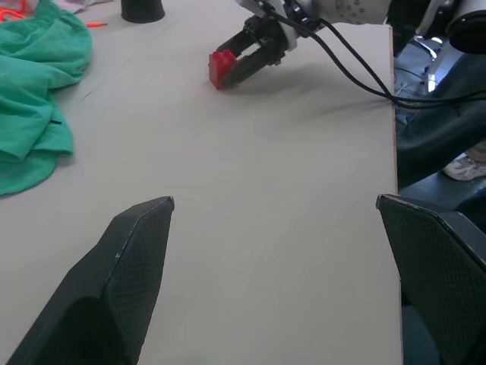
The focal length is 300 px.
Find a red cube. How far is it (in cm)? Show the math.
Pixel: (222, 67)
Endpoints: (211, 81), (227, 49)
Span in pixels = sqrt((227 - 211)**2 + (81 - 49)**2) = 36 px
Real span ~ 4.7 cm
Depth = focal length * real span / span in pixels = 300 * 4.7 / 36 = 39.2 cm
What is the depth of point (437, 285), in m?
0.07
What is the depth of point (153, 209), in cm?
8.4
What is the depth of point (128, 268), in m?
0.07
